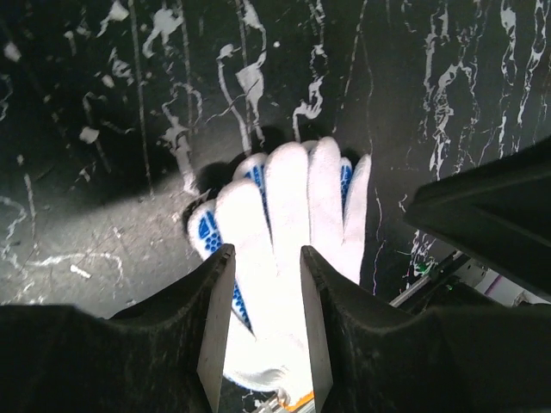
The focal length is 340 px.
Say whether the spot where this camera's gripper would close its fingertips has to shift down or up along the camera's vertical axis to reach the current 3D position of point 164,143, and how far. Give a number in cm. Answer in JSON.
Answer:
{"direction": "up", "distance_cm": 5.0}

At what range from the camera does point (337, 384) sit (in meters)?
0.07

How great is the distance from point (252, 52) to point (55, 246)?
128 mm

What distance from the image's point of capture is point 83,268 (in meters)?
0.16

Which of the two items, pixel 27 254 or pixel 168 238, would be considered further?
pixel 168 238

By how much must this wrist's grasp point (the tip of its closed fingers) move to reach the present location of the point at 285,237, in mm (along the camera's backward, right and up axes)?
(-59, 11, 1)

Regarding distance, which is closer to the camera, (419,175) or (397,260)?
(419,175)

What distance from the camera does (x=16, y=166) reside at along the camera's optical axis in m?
0.13

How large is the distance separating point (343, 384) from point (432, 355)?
0.04m

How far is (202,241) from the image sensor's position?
0.604ft

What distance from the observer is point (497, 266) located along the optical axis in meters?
0.17

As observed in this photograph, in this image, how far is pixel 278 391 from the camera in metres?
0.27

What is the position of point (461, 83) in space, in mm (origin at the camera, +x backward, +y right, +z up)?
(-270, 155, 102)

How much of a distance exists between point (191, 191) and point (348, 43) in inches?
4.86

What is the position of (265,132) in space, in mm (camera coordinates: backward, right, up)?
(-186, -2, 42)

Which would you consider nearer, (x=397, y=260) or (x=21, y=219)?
(x=21, y=219)

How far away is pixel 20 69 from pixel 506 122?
0.40 meters

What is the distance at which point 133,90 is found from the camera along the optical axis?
142 millimetres

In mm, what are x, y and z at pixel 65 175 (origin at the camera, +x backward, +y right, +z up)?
(-140, -85, 14)

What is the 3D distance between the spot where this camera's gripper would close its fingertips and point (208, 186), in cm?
5.3

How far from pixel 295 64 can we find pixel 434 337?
0.17m

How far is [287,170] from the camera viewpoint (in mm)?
186

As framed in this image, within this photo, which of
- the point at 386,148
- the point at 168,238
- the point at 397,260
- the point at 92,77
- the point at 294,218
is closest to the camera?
the point at 92,77

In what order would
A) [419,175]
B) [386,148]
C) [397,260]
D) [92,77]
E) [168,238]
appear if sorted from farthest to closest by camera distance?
[397,260] > [419,175] > [386,148] > [168,238] > [92,77]

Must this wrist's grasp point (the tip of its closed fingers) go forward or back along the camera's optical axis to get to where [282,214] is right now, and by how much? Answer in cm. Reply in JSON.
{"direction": "forward", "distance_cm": 5.0}

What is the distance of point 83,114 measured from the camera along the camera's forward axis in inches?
5.33

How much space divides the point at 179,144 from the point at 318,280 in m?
0.10
